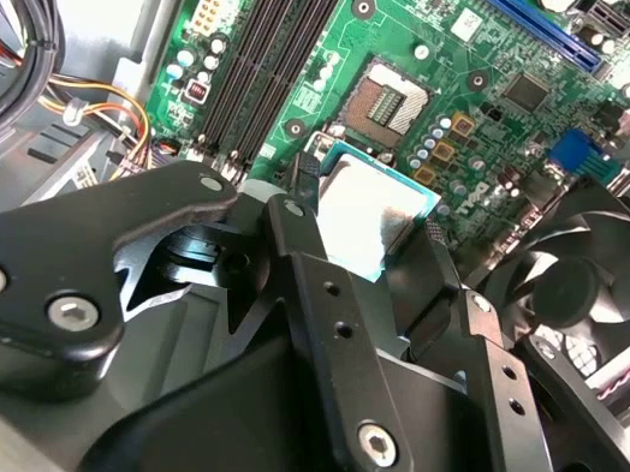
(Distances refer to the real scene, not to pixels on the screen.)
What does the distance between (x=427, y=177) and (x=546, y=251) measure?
81 mm

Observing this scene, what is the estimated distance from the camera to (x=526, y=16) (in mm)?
235

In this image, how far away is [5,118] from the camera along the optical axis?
0.209m

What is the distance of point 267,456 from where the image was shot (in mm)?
62

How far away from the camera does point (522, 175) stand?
293 millimetres

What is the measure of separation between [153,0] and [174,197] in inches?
8.00

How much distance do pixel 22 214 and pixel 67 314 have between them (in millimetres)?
21

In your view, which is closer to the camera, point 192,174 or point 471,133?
point 192,174

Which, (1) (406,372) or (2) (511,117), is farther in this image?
(2) (511,117)

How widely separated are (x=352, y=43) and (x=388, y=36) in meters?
0.019

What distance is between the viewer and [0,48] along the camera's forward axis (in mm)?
219

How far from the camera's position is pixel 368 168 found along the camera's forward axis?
0.457 feet

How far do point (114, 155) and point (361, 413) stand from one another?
0.224 meters

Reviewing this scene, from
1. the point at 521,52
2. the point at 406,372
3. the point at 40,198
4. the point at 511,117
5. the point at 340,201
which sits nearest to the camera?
the point at 406,372

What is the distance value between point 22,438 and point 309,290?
4.6 cm

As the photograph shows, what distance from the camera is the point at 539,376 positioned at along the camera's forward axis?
0.111 m

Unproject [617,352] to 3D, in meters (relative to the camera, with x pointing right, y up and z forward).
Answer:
(0.119, -0.046, 0.181)

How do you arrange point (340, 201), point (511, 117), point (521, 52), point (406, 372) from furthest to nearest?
point (511, 117) → point (521, 52) → point (340, 201) → point (406, 372)

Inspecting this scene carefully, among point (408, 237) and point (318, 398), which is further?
point (408, 237)

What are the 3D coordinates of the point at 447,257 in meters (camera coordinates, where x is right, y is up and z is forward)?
(0.039, -0.006, 0.138)

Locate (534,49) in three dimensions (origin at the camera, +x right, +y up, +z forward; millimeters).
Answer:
(119, 101, 253)

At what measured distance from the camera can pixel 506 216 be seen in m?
0.312

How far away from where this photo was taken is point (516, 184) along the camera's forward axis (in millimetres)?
296
